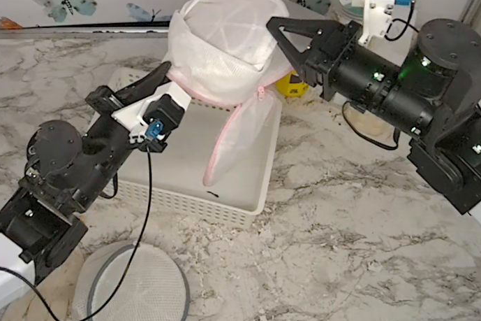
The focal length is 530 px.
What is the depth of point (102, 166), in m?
0.599
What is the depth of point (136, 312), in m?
0.801
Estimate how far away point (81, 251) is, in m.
0.906
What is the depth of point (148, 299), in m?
0.811
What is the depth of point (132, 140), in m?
0.611
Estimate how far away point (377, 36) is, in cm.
58.1
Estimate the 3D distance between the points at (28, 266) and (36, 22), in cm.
84.5
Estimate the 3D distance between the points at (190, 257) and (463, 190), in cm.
52.3
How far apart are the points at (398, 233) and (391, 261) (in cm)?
5.7
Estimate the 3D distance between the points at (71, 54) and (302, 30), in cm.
72.0
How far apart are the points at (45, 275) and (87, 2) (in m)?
0.785
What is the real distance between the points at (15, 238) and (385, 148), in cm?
40.1
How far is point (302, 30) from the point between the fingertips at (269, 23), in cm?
4.0
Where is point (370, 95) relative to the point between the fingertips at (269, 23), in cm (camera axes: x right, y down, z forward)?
9.3, 8.2, -7.2
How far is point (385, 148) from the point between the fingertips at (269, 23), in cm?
18.9
